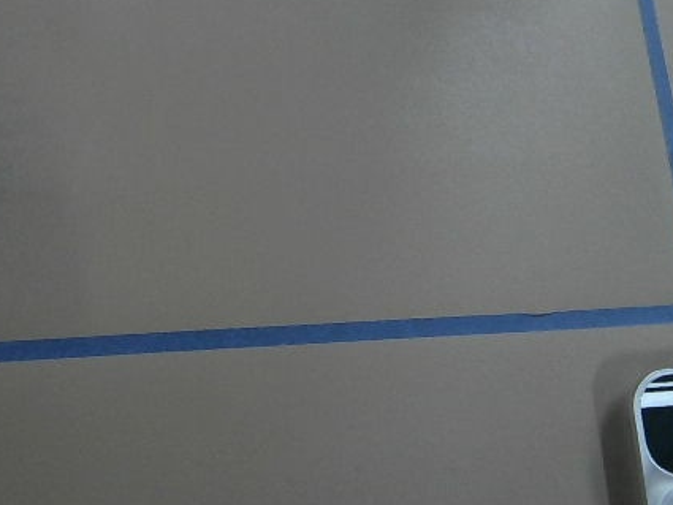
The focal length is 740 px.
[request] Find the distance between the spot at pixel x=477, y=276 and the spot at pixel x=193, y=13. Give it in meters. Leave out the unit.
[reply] 0.210
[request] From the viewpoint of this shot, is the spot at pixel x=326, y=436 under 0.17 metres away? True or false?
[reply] false
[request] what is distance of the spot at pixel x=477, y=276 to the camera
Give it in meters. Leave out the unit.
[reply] 0.395
